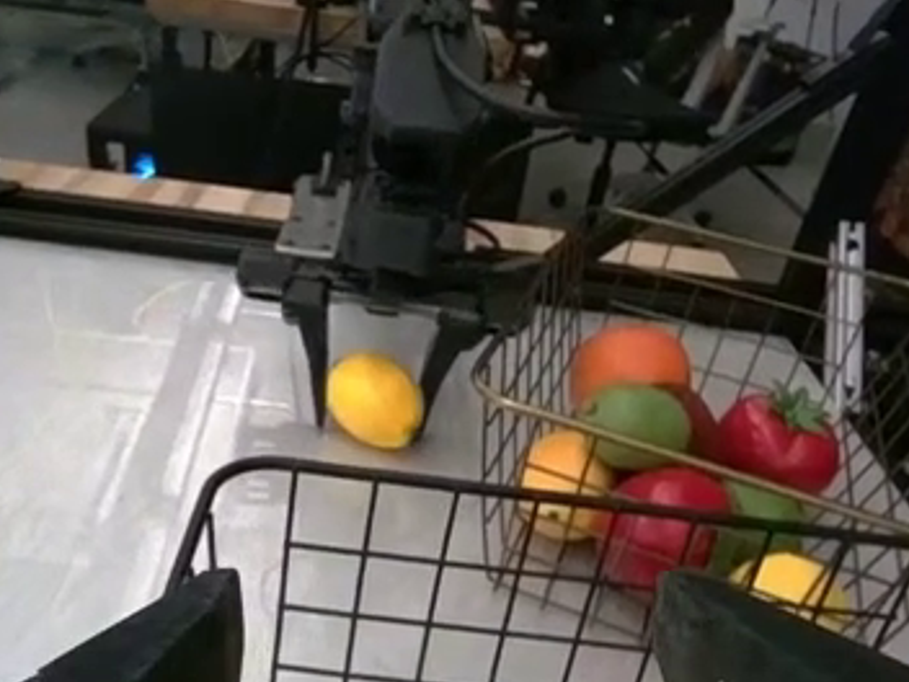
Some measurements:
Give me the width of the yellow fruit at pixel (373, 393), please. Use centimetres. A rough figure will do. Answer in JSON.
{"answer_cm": 6}

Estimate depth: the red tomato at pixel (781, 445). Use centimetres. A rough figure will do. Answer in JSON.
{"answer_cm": 46}

